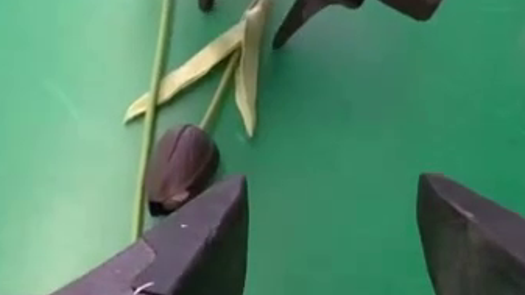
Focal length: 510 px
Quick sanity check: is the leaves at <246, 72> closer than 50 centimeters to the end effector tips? yep
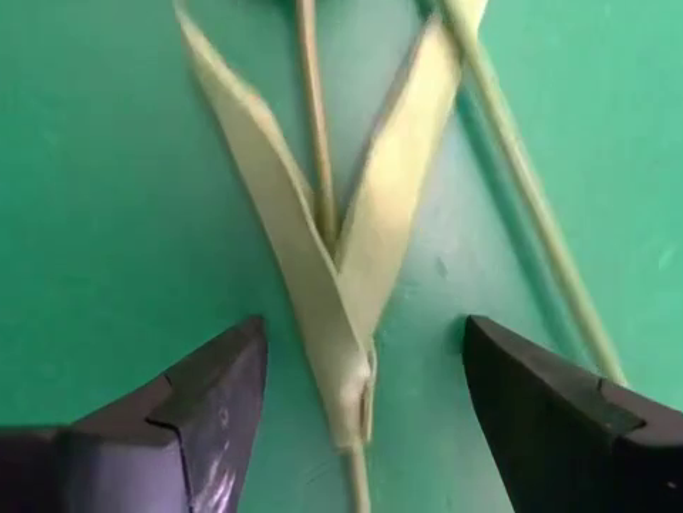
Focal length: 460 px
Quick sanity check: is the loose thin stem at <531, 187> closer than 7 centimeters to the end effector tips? yep
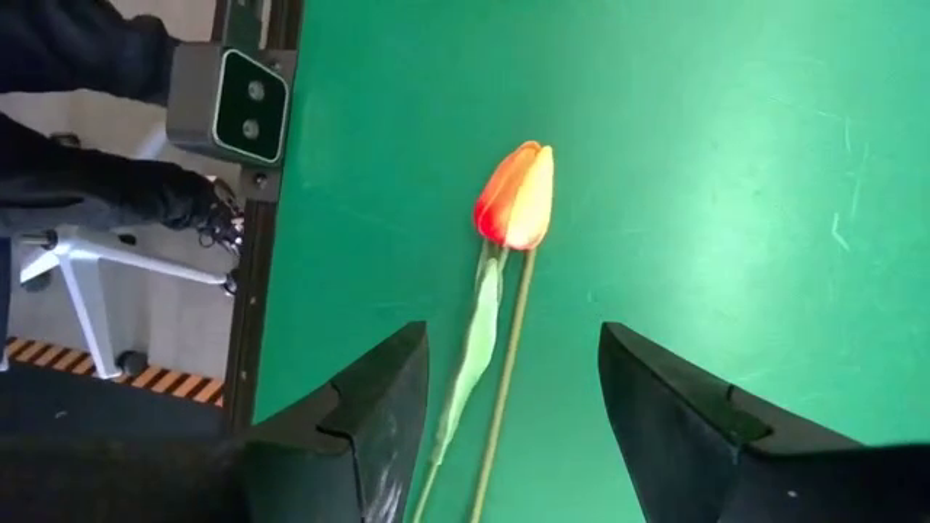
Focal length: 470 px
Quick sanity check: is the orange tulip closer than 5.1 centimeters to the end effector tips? nope
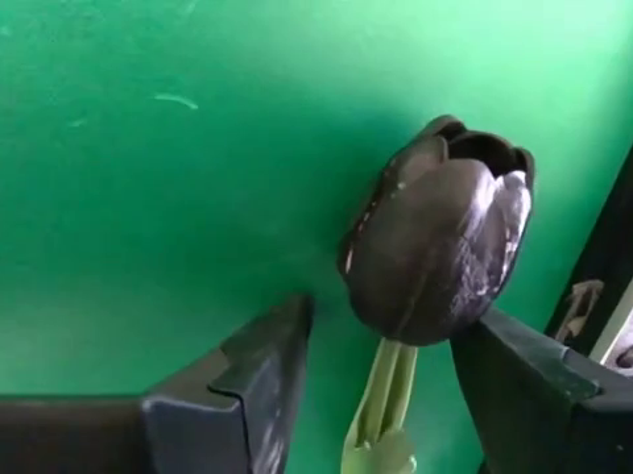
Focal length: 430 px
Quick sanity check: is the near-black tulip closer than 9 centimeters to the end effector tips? yep
